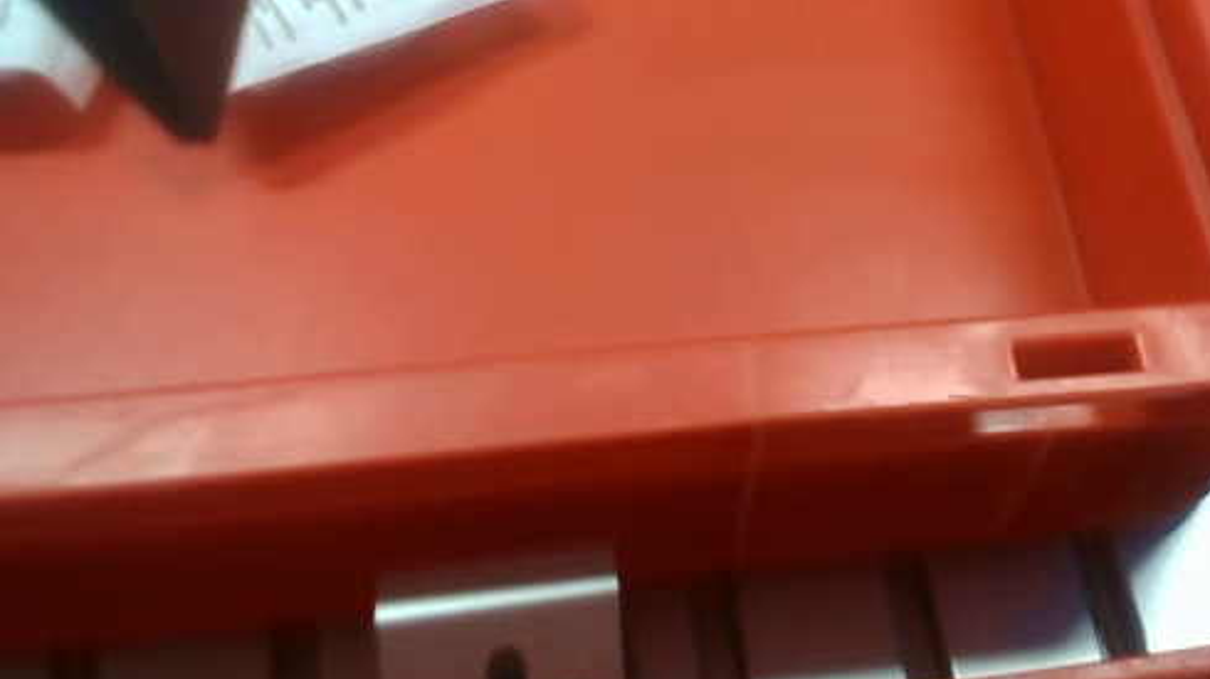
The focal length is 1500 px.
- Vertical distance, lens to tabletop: 0.298 meters
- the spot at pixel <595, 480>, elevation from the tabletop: 0.062 meters
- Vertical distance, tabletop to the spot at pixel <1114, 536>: 0.000 meters
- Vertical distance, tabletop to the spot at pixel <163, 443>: 0.077 meters
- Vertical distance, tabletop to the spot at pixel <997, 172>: 0.000 meters
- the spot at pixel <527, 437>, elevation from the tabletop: 0.077 meters
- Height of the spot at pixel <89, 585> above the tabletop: 0.037 meters
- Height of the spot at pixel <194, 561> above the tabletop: 0.044 meters
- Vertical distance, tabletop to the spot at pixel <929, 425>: 0.071 meters
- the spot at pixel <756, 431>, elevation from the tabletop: 0.075 meters
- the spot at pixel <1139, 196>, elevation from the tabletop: 0.040 meters
